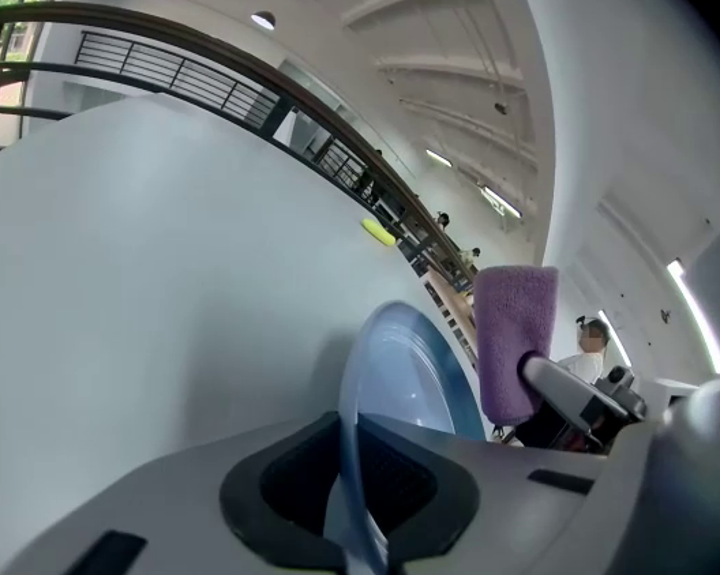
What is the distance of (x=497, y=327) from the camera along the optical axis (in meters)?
0.150

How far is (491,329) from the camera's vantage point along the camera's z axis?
6.00 inches

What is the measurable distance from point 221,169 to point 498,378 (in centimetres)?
44.2

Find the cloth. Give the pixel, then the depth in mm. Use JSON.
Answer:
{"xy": [516, 339], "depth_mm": 144}

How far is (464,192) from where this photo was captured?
5.568m

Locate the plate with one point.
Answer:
(419, 386)

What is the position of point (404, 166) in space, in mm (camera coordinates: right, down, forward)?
(1458, -3888, 6274)

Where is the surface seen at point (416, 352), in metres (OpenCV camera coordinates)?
(0.059, 0.066, 0.204)

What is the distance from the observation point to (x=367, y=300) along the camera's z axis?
0.333 metres

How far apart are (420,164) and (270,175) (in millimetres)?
7190

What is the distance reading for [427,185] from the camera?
6.196 meters

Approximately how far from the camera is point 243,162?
1.139ft

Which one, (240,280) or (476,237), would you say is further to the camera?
(476,237)

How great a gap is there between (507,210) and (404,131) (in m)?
4.046

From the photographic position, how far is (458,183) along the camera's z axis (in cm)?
563.9

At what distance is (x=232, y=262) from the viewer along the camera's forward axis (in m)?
0.173

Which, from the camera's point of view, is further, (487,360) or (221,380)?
(487,360)

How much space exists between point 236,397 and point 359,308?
0.210m

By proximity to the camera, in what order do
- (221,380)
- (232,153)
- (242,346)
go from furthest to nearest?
(232,153) > (242,346) > (221,380)
